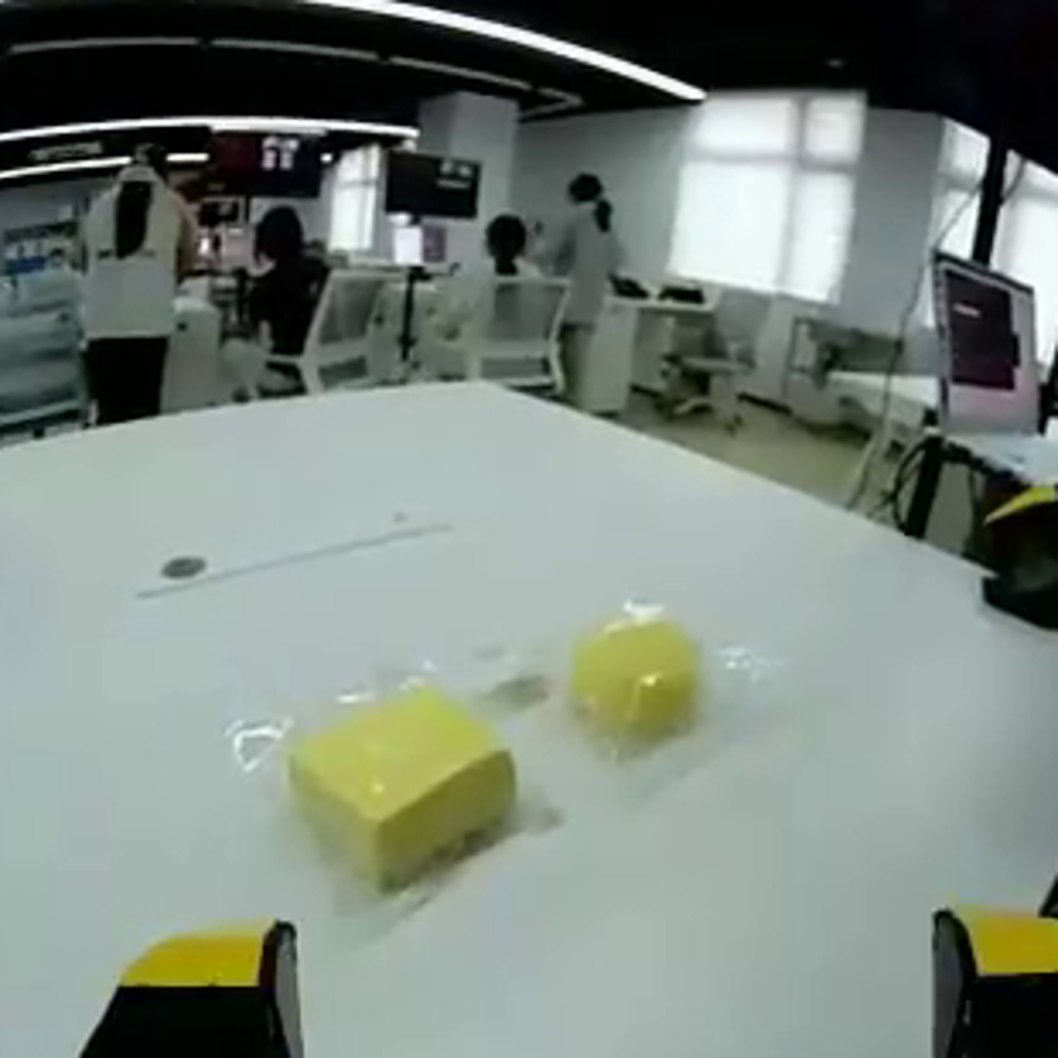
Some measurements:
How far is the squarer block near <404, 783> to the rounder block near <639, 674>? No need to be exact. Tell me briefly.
Roughly 16 cm.
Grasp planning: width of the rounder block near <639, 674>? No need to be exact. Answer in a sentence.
That'd be about 7 cm.
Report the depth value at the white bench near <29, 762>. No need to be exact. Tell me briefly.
Approximately 29 cm.
